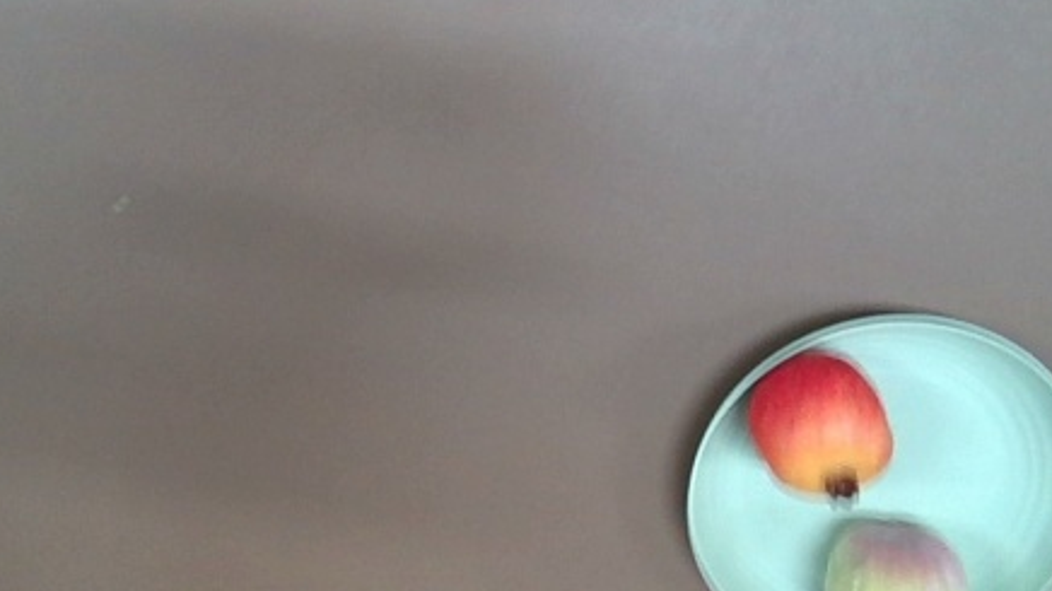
Not the length, the width: how wide is the fruit near <819, 428>? Answer in cm. Return JSON.
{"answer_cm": 6.9}
